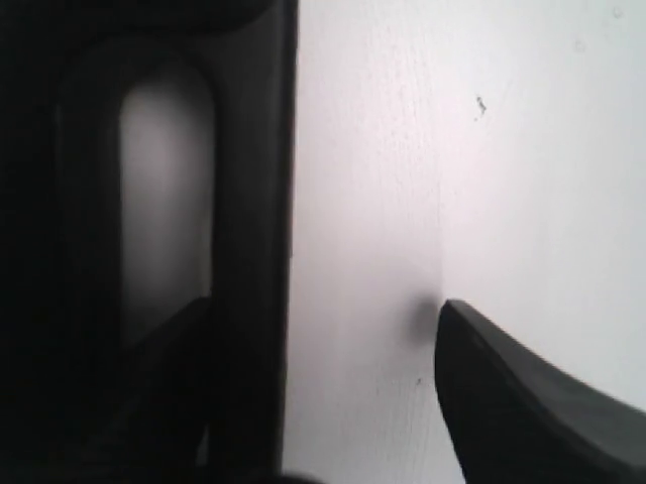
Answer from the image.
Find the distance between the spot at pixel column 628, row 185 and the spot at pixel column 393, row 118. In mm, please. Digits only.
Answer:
66
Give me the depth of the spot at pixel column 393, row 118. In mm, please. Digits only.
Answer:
128
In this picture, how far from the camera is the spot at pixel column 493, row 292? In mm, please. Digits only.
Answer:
136
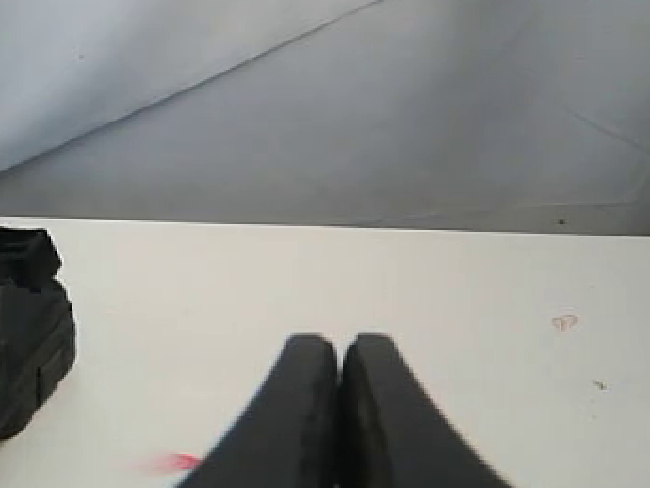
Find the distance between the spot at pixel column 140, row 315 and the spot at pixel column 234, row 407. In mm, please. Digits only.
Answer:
128
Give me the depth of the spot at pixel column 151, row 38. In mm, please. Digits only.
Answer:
949
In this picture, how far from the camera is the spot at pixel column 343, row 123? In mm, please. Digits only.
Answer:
970
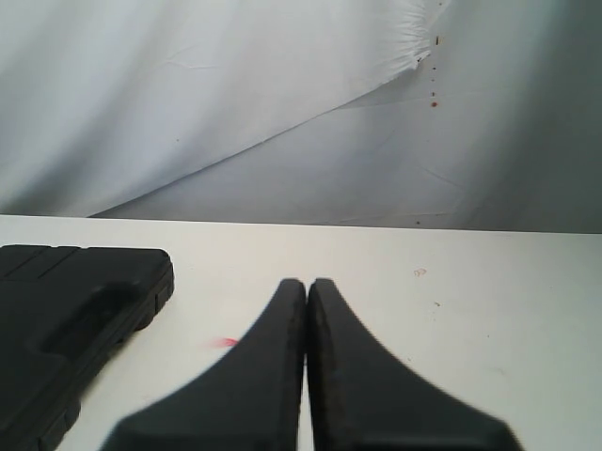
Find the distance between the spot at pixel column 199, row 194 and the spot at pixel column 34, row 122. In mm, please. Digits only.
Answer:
376
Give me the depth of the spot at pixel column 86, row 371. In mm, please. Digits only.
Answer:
364
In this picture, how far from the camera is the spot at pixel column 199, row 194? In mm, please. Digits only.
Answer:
1042
